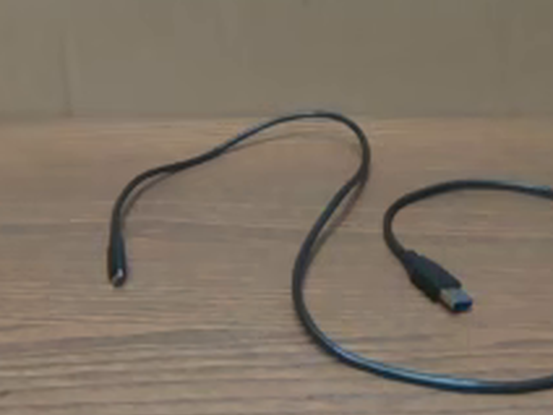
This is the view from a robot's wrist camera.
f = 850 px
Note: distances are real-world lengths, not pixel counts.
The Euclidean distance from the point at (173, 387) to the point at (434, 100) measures 0.33 m.
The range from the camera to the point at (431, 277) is 0.43 m.
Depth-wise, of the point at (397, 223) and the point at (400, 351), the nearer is the point at (400, 351).
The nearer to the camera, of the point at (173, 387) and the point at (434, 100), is the point at (173, 387).
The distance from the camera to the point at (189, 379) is 0.38 m.
